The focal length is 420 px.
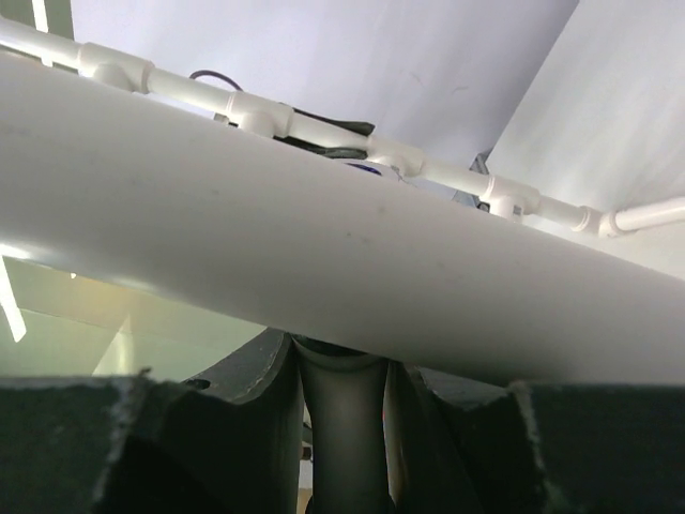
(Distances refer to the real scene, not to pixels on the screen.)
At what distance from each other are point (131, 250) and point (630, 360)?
0.326 feet

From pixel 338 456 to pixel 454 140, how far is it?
96.9cm

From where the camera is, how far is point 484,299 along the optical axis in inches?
3.10

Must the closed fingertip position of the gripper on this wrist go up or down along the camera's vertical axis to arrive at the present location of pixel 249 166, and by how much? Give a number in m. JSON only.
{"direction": "up", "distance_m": 0.033}

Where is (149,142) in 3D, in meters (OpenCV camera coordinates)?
(-0.034, -0.020, 0.074)

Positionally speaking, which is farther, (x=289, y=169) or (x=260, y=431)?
(x=289, y=169)

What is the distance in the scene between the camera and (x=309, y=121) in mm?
453

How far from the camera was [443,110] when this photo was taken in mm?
934

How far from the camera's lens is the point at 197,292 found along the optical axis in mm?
79

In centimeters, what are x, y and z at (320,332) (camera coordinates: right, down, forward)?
(-0.4, 1.6, 8.3)

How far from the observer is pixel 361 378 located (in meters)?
0.101

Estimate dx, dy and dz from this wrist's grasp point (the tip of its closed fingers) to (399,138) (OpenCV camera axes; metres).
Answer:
(0.138, -0.287, 0.833)

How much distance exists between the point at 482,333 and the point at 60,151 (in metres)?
0.081

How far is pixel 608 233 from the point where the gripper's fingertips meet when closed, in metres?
0.504

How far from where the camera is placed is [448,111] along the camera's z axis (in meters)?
0.935

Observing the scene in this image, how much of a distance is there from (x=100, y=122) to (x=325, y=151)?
15.75 inches

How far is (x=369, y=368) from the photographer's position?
101 millimetres

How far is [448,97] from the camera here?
916mm

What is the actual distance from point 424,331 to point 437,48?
90.3 centimetres

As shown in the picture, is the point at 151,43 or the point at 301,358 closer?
the point at 301,358

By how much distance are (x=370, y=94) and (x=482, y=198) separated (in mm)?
515

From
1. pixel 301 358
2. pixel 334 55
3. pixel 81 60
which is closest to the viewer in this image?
pixel 301 358

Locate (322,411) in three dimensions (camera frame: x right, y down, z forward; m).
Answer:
(-0.005, 0.039, 0.102)

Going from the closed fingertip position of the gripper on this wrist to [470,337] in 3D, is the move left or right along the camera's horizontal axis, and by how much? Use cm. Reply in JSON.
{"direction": "right", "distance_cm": 2.6}

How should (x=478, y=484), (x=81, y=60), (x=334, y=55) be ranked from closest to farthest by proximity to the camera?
(x=478, y=484) → (x=81, y=60) → (x=334, y=55)

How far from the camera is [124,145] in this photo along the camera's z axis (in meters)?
0.072

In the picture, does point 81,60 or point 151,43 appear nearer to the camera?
point 81,60
